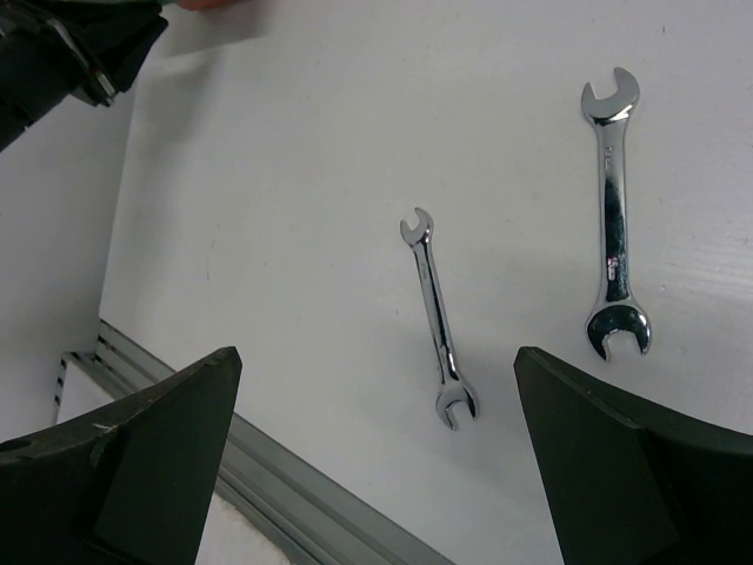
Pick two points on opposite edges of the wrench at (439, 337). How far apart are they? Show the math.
Physical size ~ 12.3 cm
Endpoints: (413, 229), (456, 403)
Apparent size = sqrt((456 - 413)**2 + (403 - 229)**2) = 179 px
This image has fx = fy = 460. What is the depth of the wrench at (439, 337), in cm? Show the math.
Distance = focal length * physical size / apparent size = 460 * 12.3 / 179 = 31.6 cm
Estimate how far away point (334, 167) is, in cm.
38.8
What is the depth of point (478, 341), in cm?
29.5
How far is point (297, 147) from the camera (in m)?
0.42
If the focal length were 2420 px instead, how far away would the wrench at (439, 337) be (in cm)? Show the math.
Distance = focal length * physical size / apparent size = 2420 * 12.3 / 179 = 166.3 cm
